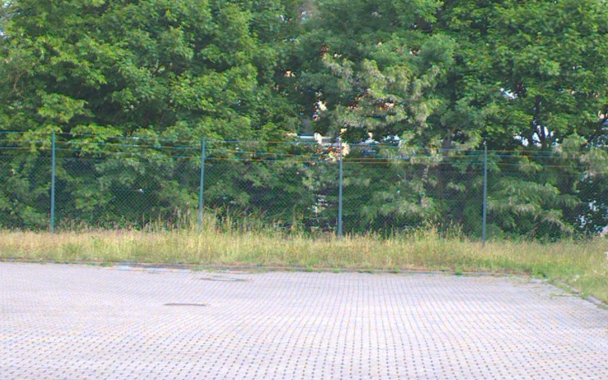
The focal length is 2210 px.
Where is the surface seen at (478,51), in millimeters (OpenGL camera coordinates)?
(4657, 3644, -58646)

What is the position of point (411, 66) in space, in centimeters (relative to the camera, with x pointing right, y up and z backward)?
(276, 317, -5685)

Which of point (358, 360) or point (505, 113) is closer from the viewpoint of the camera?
point (358, 360)

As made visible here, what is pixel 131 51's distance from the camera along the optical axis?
57.4m

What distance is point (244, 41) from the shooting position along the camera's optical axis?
58893 mm

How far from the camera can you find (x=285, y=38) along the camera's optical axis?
61.0 metres

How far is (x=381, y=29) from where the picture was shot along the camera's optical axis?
197ft

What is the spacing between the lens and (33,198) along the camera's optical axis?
5942cm

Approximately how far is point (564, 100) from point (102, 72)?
14689mm

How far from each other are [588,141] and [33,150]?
1457cm

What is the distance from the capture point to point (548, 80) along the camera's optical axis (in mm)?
57419

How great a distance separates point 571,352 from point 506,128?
36710 mm

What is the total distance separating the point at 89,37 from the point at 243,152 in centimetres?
539

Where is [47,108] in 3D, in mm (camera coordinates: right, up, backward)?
(-6893, 2178, -59549)

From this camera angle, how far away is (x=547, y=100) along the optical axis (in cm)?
5736

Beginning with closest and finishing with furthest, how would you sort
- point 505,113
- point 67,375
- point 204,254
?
point 67,375, point 204,254, point 505,113

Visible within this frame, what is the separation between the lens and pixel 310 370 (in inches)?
759

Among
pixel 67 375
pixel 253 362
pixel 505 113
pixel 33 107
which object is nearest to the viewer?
pixel 67 375

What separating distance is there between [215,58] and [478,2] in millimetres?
7281

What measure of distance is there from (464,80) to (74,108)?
10.3 m

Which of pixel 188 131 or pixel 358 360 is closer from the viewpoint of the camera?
pixel 358 360

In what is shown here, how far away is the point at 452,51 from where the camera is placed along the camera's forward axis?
57651mm

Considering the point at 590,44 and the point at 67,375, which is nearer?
the point at 67,375
